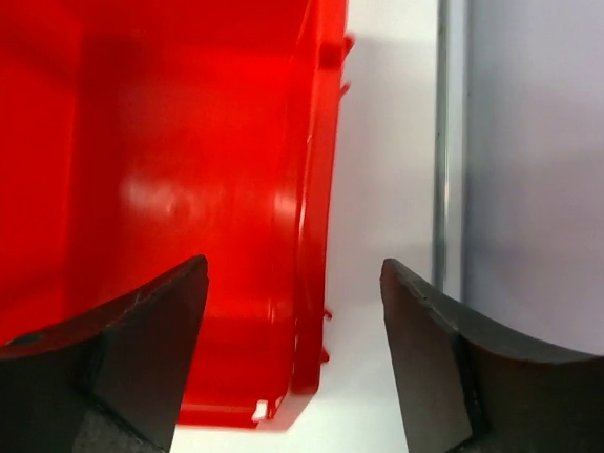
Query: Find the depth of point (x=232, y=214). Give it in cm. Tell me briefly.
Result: Point (x=232, y=214) has a depth from the camera of 20.0 centimetres.
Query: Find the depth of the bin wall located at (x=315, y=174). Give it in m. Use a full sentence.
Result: Seen from the camera, the bin wall located at (x=315, y=174) lies at a depth of 0.126 metres.
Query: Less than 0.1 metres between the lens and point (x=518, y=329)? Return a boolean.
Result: false
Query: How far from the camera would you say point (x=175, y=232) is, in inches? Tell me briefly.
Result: Point (x=175, y=232) appears at a camera distance of 7.8 inches.
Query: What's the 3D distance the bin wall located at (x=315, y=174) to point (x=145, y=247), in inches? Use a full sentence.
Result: The estimated distance from point (x=145, y=247) to the bin wall located at (x=315, y=174) is 4.3 inches.
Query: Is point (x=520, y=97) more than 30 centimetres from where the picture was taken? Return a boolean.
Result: false
